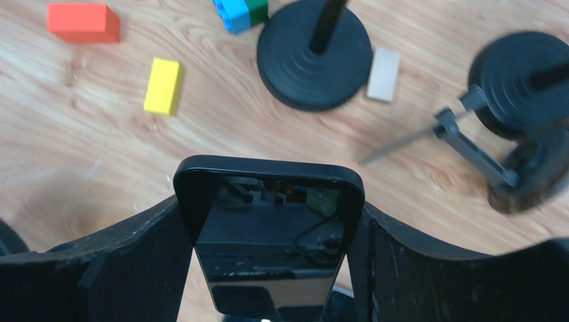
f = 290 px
Input: From the camera's point of view, which is nearer: the spot at (227, 184) or the spot at (193, 81)? Answer in a sentence.
Output: The closer one is the spot at (227, 184).
Input: I'm trying to tell which is farther from the camera, the spot at (341, 239) or the spot at (162, 262). Answer in a sentence.
Output: The spot at (341, 239) lies farther out.
Input: Distance, the spot at (193, 81) to the spot at (438, 147)? Report lengths in mm. Answer in a sentence.
Output: My estimate is 249 mm.
Input: Depth estimate for the spot at (214, 17), please. Report lengths in mm. Answer in a sentence.
Output: I'd estimate 285 mm.
